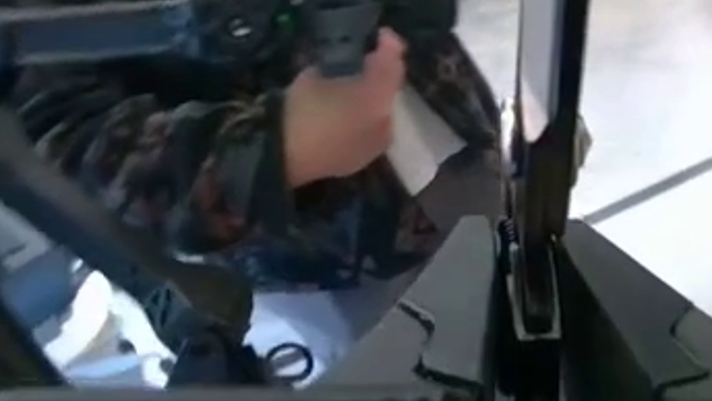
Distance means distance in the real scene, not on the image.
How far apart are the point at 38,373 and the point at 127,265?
0.22 m

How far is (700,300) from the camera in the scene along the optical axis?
5.605 ft

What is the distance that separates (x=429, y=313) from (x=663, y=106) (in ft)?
9.71

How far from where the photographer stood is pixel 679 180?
7.246 ft

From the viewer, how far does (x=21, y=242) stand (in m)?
2.61

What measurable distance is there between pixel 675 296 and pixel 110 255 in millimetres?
547

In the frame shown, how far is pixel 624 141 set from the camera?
8.515ft

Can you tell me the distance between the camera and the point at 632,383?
0.07 meters

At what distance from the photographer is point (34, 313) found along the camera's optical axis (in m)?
2.45

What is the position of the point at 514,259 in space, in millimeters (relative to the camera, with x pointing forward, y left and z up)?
(87, -21, -8)

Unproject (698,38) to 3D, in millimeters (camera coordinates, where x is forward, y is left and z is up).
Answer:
(3129, -1729, 815)

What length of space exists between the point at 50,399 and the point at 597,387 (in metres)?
0.06

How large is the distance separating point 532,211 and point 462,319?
19mm

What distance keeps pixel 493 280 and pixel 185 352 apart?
56.5cm

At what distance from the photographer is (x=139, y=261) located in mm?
580

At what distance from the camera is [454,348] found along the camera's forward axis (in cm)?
6.6

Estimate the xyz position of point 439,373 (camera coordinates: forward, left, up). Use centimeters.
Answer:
(6.2, -0.8, -1.6)

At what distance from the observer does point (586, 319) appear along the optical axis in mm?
80
